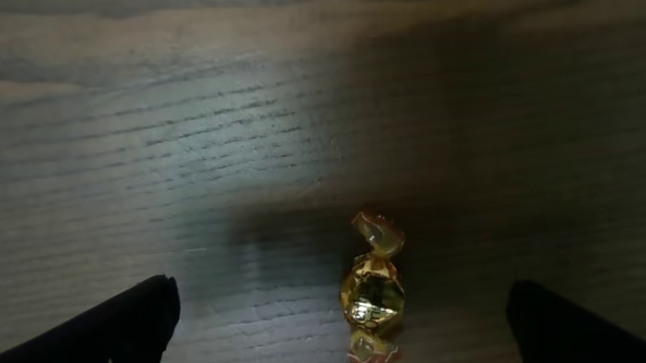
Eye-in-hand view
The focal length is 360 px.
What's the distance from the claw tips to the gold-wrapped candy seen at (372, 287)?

0.017 m

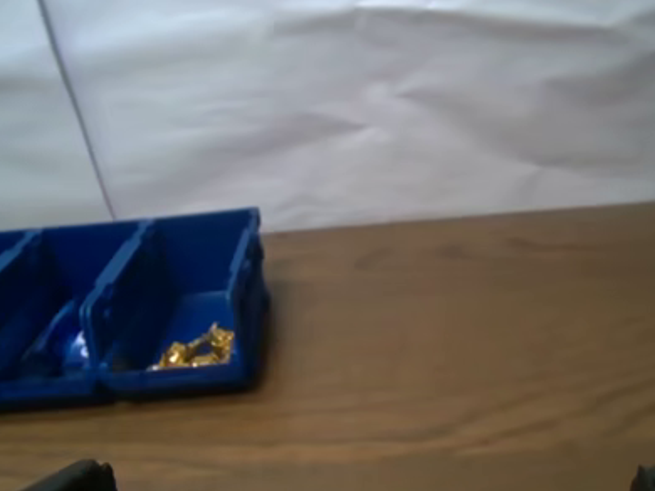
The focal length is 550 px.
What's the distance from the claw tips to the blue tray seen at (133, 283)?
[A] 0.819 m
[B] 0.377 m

B

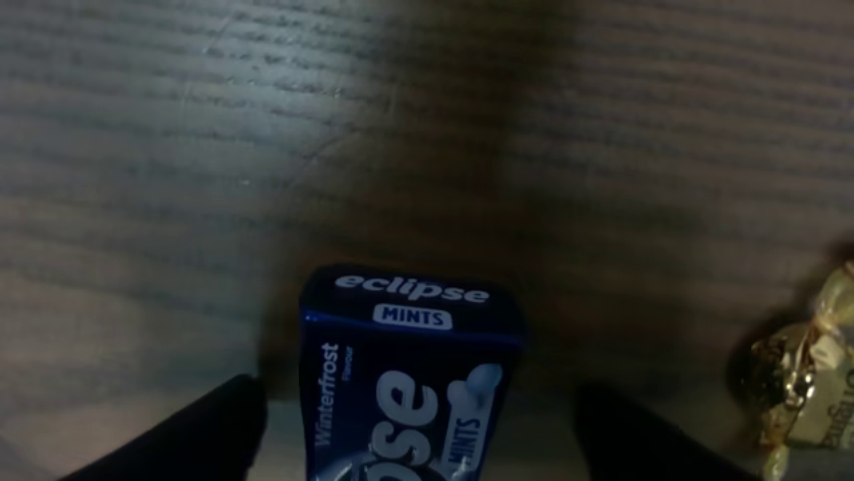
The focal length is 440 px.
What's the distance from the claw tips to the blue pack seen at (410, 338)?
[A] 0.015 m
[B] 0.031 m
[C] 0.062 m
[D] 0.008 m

B

